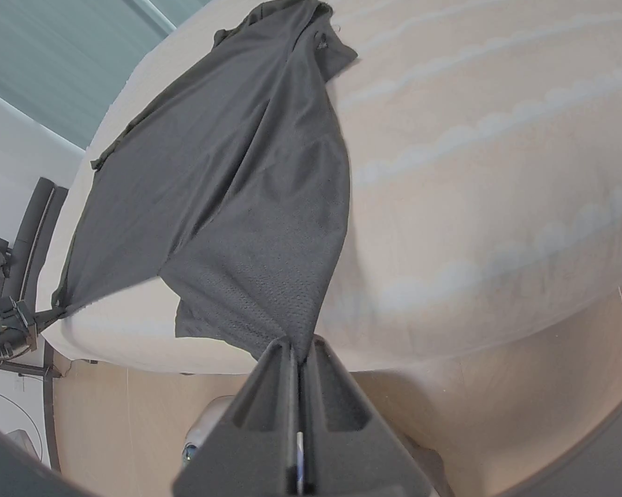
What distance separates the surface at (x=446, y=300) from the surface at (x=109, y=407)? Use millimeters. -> ~1461 mm
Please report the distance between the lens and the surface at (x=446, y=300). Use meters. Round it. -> ~0.12 m
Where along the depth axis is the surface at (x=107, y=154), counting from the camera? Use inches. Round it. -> ~17 in
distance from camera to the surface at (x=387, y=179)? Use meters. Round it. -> ~0.14 m
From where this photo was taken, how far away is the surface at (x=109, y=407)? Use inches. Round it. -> ~33 in
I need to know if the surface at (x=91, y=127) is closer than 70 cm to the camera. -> No
